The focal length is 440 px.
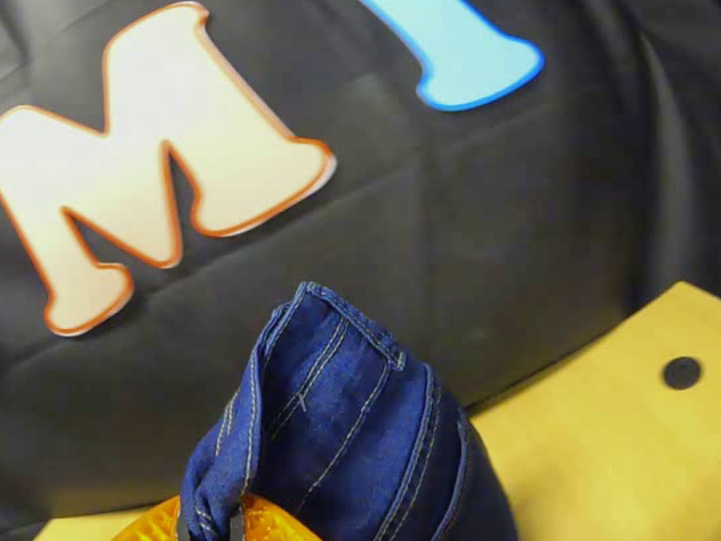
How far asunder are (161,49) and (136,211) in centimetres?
18.8

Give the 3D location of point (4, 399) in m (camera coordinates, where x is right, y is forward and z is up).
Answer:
(-0.440, 0.379, -0.187)

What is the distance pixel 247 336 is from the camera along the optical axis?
1.322ft

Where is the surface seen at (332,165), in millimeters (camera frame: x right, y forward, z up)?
(-20, 375, 105)

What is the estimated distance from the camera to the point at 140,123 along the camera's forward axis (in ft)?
1.126

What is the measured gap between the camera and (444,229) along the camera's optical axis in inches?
15.42

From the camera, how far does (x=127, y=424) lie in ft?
1.378

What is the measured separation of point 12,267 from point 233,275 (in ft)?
0.843

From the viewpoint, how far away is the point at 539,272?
16.71 inches

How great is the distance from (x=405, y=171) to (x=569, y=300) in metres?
0.245

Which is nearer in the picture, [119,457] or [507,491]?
[507,491]

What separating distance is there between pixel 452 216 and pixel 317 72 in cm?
19.0

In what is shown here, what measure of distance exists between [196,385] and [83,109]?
352 mm

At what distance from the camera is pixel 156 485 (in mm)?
458

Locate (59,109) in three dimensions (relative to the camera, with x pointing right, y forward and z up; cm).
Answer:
(-28.1, 32.3, 19.7)

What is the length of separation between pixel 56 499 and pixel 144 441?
240mm

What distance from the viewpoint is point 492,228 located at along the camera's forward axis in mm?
402

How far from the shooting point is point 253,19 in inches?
13.39

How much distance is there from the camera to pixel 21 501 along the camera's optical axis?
0.426m

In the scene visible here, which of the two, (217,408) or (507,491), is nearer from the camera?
(507,491)
